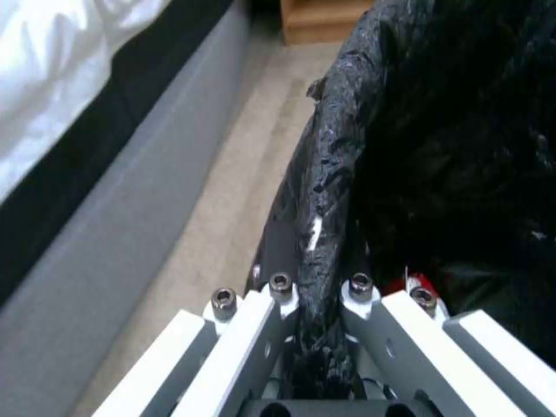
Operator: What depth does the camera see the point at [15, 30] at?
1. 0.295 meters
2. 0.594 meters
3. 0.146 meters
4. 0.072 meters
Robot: 1
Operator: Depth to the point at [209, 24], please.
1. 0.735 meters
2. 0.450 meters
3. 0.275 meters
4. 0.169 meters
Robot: 1
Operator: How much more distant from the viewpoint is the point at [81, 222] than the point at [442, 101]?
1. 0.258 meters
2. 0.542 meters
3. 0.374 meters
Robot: 1
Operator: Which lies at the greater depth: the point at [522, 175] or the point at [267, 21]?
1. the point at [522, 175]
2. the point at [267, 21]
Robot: 2
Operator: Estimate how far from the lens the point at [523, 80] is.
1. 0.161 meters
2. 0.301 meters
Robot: 1
